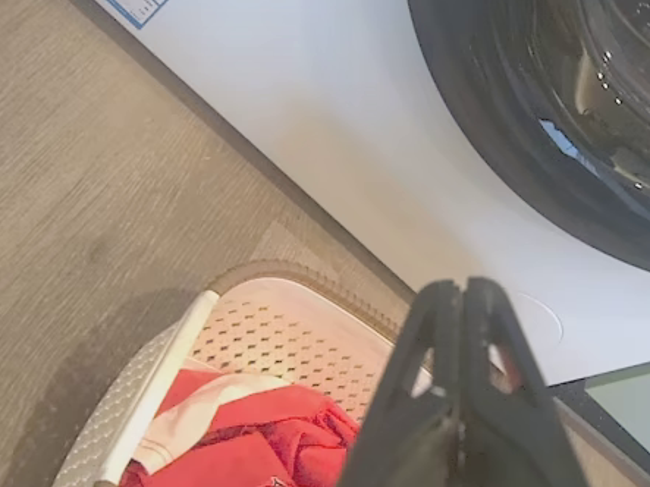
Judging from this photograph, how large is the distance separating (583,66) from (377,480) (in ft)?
1.414

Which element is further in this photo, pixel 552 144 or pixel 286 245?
pixel 286 245

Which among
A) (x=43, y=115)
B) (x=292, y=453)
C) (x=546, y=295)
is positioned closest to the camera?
(x=292, y=453)

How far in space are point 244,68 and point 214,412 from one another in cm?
26.7

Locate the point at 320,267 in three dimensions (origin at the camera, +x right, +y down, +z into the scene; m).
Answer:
(-0.003, 0.022, 0.692)

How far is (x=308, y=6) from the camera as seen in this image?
1.720 feet

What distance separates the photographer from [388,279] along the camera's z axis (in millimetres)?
742

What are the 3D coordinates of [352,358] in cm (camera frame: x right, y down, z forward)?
(2.1, 8.5, 54.4)

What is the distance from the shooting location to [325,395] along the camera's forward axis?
0.580 meters

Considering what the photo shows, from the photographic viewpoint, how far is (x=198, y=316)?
0.417 metres

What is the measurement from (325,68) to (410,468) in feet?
1.668

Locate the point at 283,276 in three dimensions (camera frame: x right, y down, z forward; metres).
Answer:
(-0.025, 0.021, 0.481)

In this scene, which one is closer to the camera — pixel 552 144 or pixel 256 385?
pixel 552 144

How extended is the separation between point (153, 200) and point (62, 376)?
0.156m

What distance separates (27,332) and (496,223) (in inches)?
13.99

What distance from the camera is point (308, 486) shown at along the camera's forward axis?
0.525m

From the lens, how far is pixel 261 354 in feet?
1.836

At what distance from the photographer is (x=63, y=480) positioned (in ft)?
1.459

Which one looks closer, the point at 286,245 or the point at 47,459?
the point at 47,459

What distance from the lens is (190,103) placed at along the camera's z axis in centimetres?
66.9

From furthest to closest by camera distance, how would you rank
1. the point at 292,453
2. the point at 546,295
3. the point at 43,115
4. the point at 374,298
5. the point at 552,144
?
the point at 374,298 > the point at 546,295 > the point at 43,115 > the point at 292,453 > the point at 552,144

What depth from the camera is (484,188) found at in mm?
580

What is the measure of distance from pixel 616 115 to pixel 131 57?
410 mm
